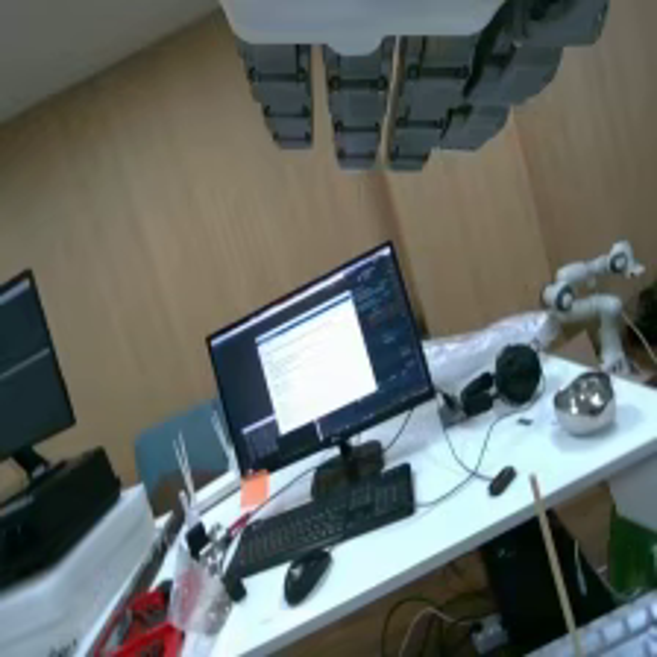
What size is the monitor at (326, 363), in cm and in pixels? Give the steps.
True size ≈ 54.9 cm
Opposite edges: (224, 415), (412, 320)
Size in pixels = √((412 − 224)² + (415 − 320)²) = 211 px
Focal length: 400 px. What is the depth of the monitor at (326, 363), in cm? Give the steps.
Distance = focal length × true size / size in pixels = 400 × 54.9 / 211 = 104.1 cm
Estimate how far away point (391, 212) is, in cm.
267.2
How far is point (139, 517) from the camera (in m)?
1.275
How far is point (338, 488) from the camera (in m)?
1.021
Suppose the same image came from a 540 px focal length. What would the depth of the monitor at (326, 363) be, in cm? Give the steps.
Distance = focal length × true size / size in pixels = 540 × 54.9 / 211 = 140.5 cm
